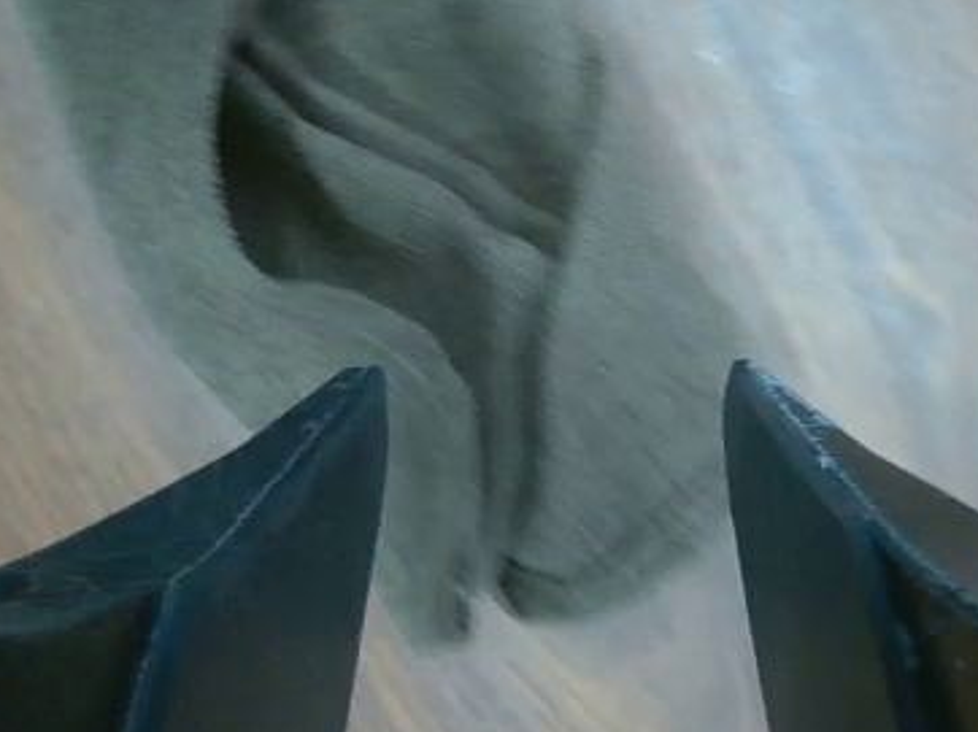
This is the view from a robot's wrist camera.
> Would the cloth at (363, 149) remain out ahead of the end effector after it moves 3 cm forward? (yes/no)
Yes.
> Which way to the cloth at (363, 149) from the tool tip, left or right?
Left.
